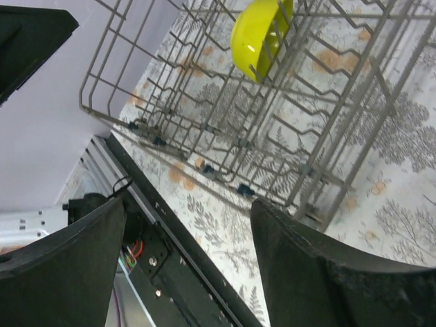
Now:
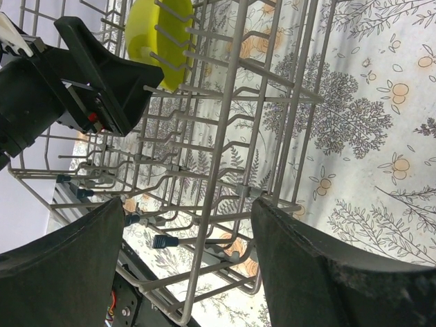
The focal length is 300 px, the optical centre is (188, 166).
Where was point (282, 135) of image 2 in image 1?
[348, 140]
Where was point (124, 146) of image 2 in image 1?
[187, 114]
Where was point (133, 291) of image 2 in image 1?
[164, 244]
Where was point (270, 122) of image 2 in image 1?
[341, 128]
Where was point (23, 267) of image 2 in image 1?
on the gripper
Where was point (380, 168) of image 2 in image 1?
[431, 182]
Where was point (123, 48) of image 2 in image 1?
[207, 31]
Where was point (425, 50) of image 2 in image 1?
out of view
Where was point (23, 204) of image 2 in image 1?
[60, 146]
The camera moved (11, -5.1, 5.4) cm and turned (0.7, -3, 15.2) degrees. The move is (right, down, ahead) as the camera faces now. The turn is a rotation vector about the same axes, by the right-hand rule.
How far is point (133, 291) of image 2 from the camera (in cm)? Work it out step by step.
In image 1: (164, 244)
Lens distortion: small
Corrected for the turn = (164, 244) rotated by (-0.7, 3, -15.2) degrees = (201, 249)
Parallax in x = 201 - 133 = 68 px
Pixels from centre = 201 - 188 = 13 px
Depth = (focal length × move right - pixels from centre × move ahead) / parallax = (300 × 11 - 13 × 5.4) / 68 = (3300 - 70.2) / 68 = 3229.8 / 68 = 47.5 cm
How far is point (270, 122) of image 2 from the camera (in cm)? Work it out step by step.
In image 1: (341, 128)
Lens distortion: small
Corrected for the turn = (341, 128) rotated by (-0.7, 3, -15.2) degrees = (345, 89)
Parallax in x = 345 - 270 = 75 px
Pixels from centre = 345 - 188 = 157 px
Depth = (focal length × move right - pixels from centre × move ahead) / parallax = (300 × 11 - 157 × 5.4) / 75 = (3300 - 847.8) / 75 = 2452.2 / 75 = 32.7 cm
